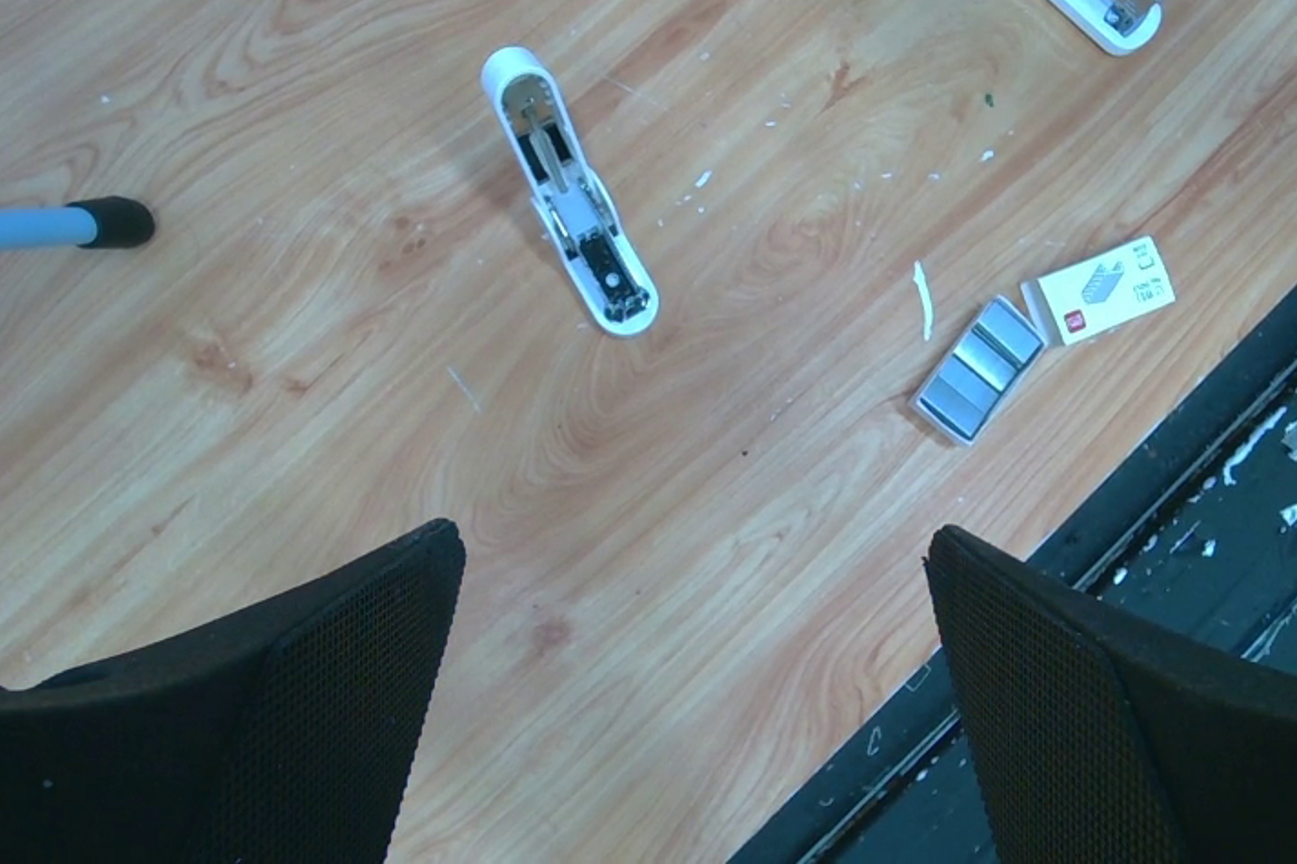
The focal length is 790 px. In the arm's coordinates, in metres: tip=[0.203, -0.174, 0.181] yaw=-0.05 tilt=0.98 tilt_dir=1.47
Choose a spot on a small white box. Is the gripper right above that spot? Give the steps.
Small white box: pixel (1086, 299)
Going straight down, the gripper lands at: (666, 526)
Offset right in the image ≈ 0.171 m
Offset up in the image ≈ 0.097 m
Image right, in the arm's axes = (cos(yaw), sin(yaw)) = (cos(-0.05), sin(-0.05)) = (0.999, -0.050)
Image up, in the arm's axes = (-sin(yaw), cos(yaw)) = (0.050, 0.999)
Move = offset right × image right + offset up × image up = 0.171 × (0.999, -0.050) + 0.097 × (0.050, 0.999) = (0.176, 0.088) m
Goal = tip + move = (0.203, -0.174) + (0.176, 0.088) = (0.379, -0.086) m
Distance to move = √(0.176² + 0.088²) = 0.197 m
Lined up (within 0.02 m)? 0.197 ≥ 0.02, so no
